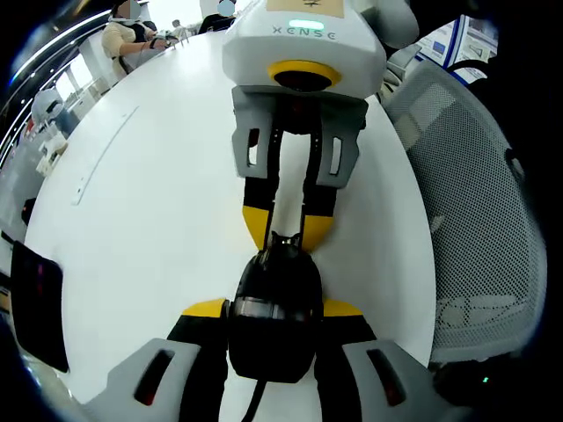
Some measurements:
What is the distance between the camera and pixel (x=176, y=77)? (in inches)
roughly 15.2 inches

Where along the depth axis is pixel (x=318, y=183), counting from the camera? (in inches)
roughly 5.0 inches

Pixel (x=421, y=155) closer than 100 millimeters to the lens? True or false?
false

